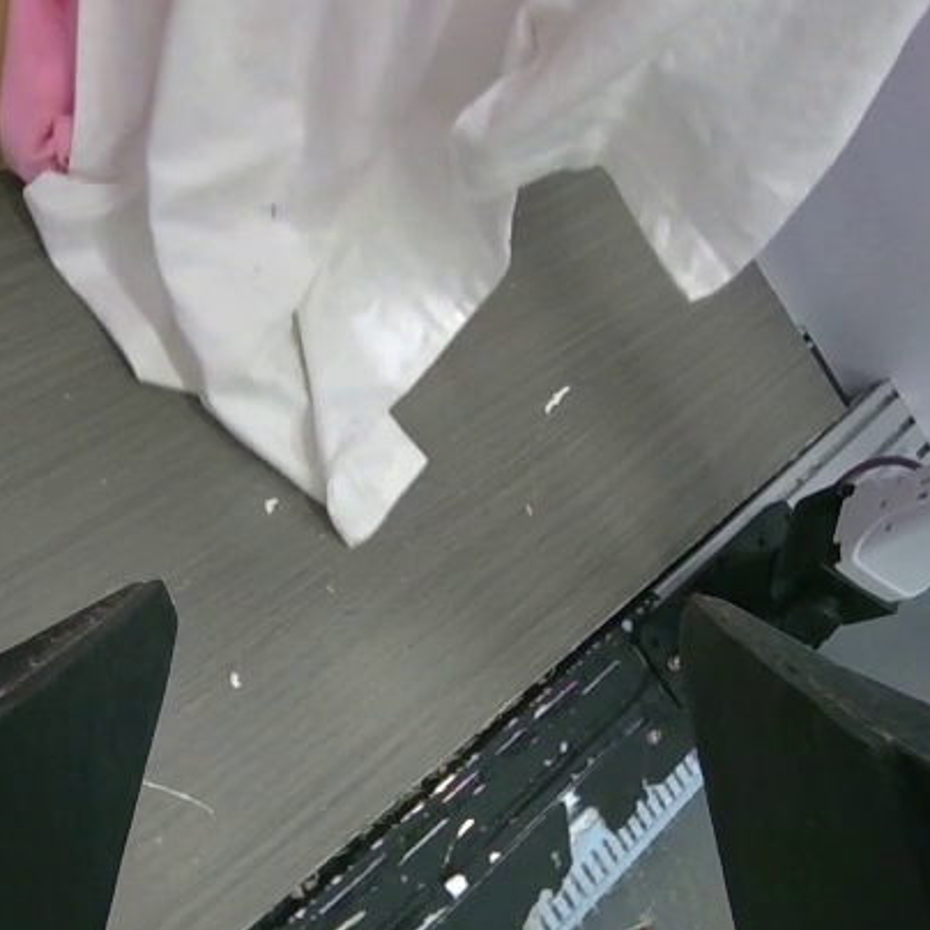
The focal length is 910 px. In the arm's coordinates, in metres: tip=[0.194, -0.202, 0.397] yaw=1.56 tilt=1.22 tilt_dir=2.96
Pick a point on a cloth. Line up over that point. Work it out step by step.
Cloth: pixel (316, 123)
Spot straight below the gripper: (126, 721)
Offset right in the image: about 0.046 m
Offset up in the image: about 0.293 m
Image right, in the arm's axes = (cos(yaw), sin(yaw)) = (cos(1.56), sin(1.56)) = (0.011, 1.000)
Image up, in the arm's axes = (-sin(yaw), cos(yaw)) = (-1.000, 0.011)
Move = offset right * image right + offset up * image up = 0.046 * (0.011, 1.000) + 0.293 * (-1.000, 0.011) = (-0.292, 0.049) m
Goal = tip + move = (0.194, -0.202) + (-0.292, 0.049) = (-0.098, -0.153) m
Length of the move = sqrt((-0.292)^2 + 0.049^2) = 0.296 m
Lined up before the move (within 0.02 m)? 0.296 >= 0.02, so no
